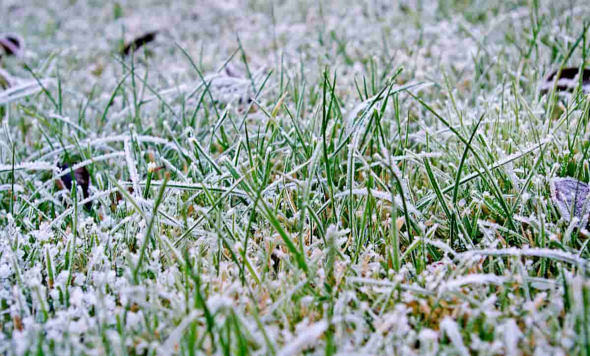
The dark leaf fragment at column 79, row 180 sits 446 millimeters from the camera.
